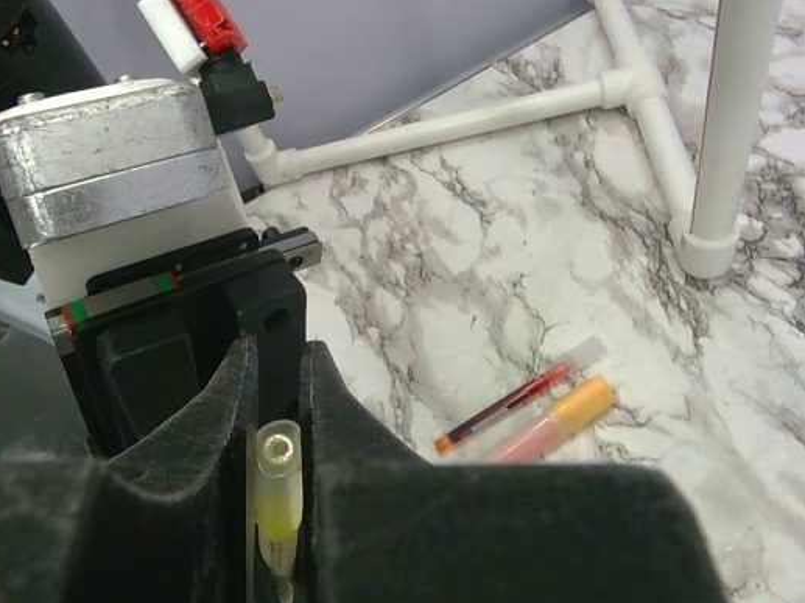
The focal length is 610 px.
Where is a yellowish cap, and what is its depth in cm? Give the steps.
Position in the image: (590, 399)
Edge pixels: (558, 423), (608, 386)
Size in pixels = sqrt((608 - 558)**2 + (423 - 386)**2) = 62 px
Physical size ~ 4.2 cm
Distance = focal length * physical size / size in pixels = 610 * 4.2 / 62 = 41.3 cm
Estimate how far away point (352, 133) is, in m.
0.720
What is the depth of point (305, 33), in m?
0.615
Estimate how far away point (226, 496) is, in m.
0.074
